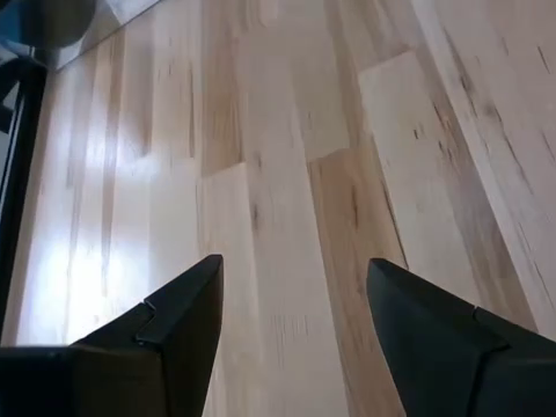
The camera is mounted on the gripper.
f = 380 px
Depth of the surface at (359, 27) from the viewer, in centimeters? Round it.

26 cm

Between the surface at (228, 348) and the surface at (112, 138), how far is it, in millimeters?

238 mm

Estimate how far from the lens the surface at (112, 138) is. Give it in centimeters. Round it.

36 cm

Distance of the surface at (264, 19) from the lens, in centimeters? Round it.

31 cm

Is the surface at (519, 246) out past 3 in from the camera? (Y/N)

Y

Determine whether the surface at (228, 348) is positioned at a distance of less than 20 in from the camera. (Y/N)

Y

